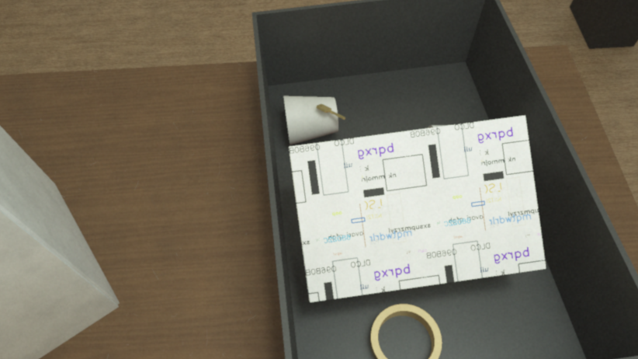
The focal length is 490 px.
What's the camera depth reading for the box at (417, 208), in m? From the viewpoint of this photo, the box at (417, 208) is 0.602 m away.
What's the distance to the cup at (309, 117) from the camera position, in m? The cup at (309, 117) is at a depth of 0.800 m.
hey which is further back, the spot at pixel (539, 156) or the spot at pixel (37, 21) Of the spot at pixel (539, 156) and the spot at pixel (37, 21), the more distant from the viewpoint is the spot at pixel (37, 21).
the spot at pixel (304, 92) further from lens than the spot at pixel (209, 357)
Reply YES or NO. YES
which is deeper the spot at pixel (232, 325) or the spot at pixel (489, 78) Between the spot at pixel (489, 78) and the spot at pixel (232, 325), the one that lies farther from the camera is the spot at pixel (489, 78).
the depth at the spot at pixel (113, 307), in m? The depth at the spot at pixel (113, 307) is 0.707 m.
What is the true 3D distance from the cup at (309, 117) to the spot at pixel (113, 307), in m? A string stretched from the cup at (309, 117) to the spot at pixel (113, 307) would measure 0.416 m.
how far is the box at (417, 208) from the spot at pixel (304, 92) in real life
In m, please. Measured in 3D, the distance from the spot at pixel (304, 92) to the box at (417, 208) is 0.406 m.
